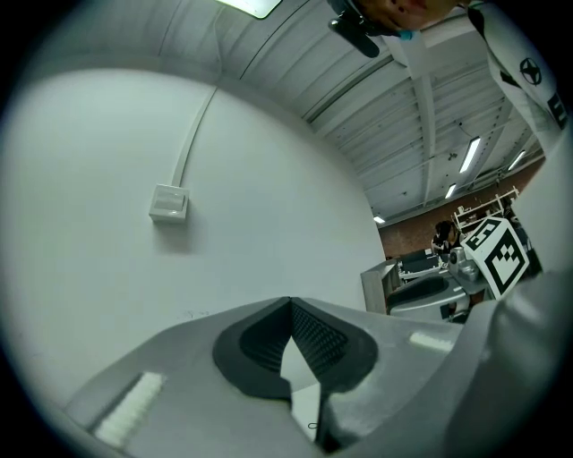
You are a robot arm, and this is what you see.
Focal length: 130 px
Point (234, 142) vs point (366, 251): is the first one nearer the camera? Yes
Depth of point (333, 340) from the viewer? 5.6 cm
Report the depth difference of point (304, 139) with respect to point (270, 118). 21.8 cm
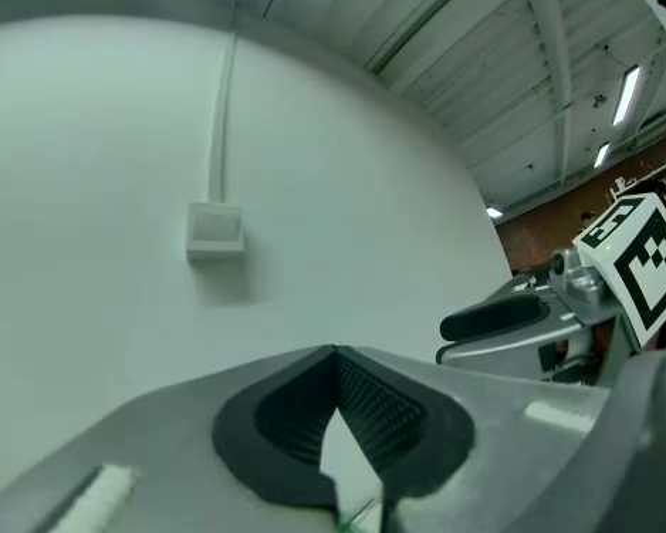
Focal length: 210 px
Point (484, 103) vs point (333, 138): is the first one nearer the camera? No
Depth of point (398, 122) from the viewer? 97.1 cm
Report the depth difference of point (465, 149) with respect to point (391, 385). 204.3 cm
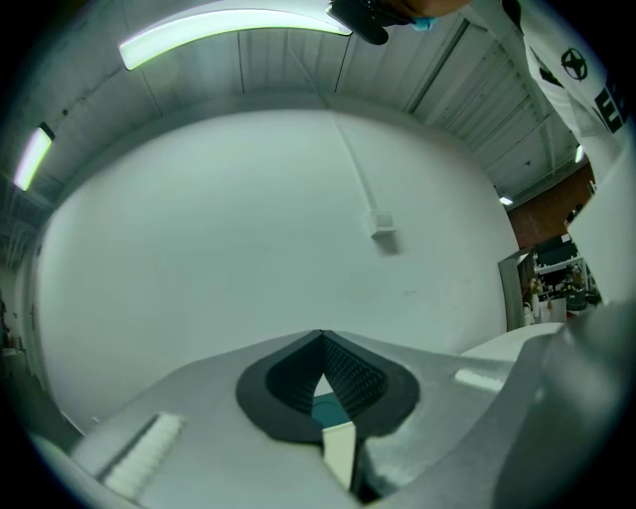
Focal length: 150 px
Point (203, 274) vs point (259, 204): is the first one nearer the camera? Yes
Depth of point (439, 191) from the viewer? 68.1 cm
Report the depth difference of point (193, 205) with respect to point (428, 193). -22.1 cm
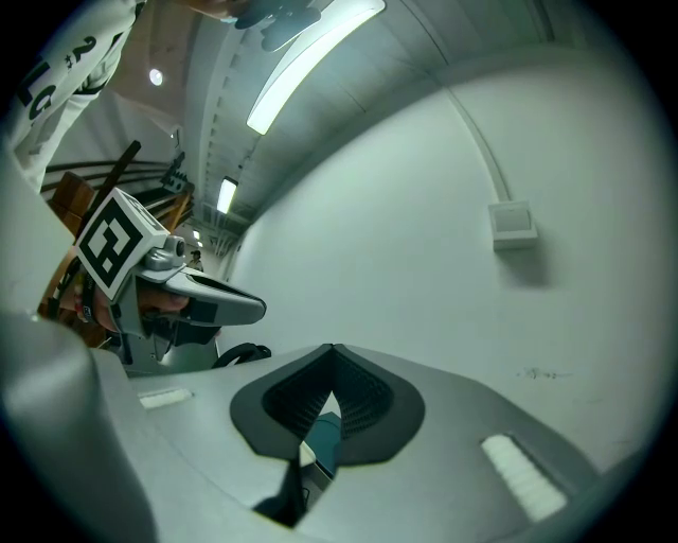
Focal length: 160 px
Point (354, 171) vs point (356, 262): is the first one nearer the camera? No
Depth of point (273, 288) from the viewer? 93.2 cm
